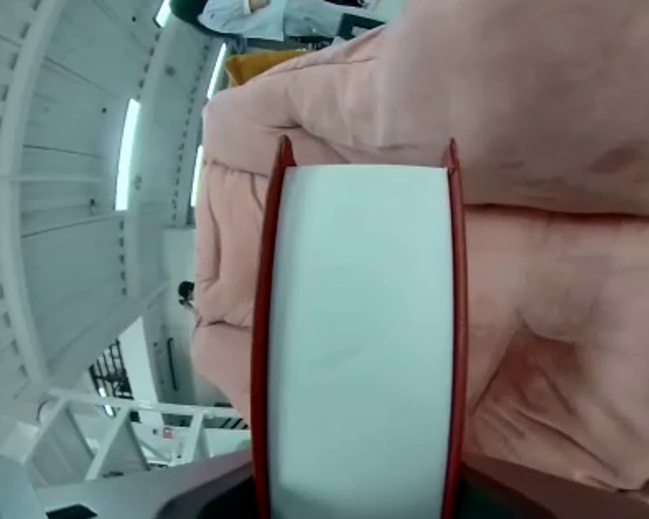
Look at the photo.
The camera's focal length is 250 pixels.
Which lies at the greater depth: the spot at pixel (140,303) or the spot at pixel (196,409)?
the spot at pixel (140,303)
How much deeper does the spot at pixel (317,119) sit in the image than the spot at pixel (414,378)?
about 22.8 centimetres
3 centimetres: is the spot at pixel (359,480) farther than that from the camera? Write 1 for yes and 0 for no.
1
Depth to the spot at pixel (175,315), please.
about 445.9 centimetres
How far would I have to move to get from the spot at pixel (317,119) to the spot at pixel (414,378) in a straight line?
about 30.8 centimetres
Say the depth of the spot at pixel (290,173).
about 9.5 centimetres
